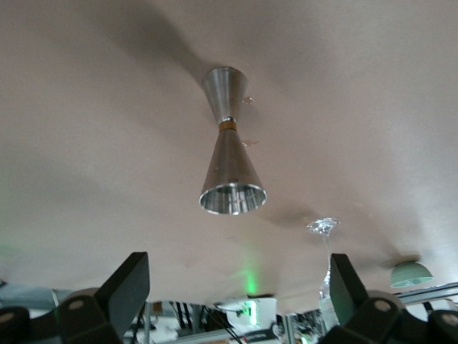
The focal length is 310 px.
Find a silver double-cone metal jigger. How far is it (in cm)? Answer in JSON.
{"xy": [241, 195], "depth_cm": 23.0}
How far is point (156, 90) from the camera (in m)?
0.277
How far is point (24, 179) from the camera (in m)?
0.365
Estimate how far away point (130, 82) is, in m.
0.266
